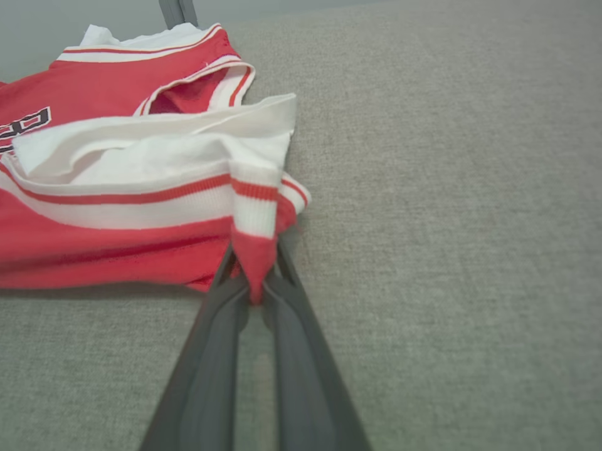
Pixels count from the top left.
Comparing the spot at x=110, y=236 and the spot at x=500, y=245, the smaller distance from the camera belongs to the spot at x=110, y=236.
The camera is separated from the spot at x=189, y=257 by 0.107 m.
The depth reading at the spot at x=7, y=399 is 0.096 m.
